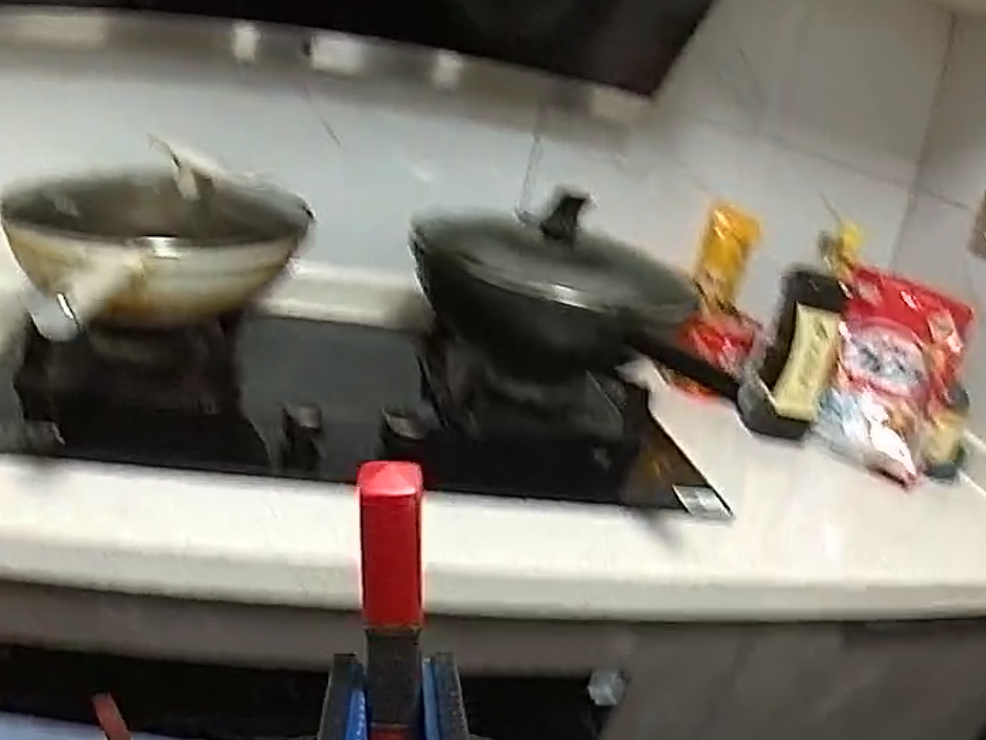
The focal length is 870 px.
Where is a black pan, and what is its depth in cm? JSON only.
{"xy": [551, 300], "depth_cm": 79.2}
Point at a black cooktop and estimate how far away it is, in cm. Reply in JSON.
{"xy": [245, 396], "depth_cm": 87.3}
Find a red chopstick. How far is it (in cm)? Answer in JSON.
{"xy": [111, 729], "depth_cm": 28.0}
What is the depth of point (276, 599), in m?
0.670
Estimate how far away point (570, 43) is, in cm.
95.7
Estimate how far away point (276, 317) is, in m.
1.104
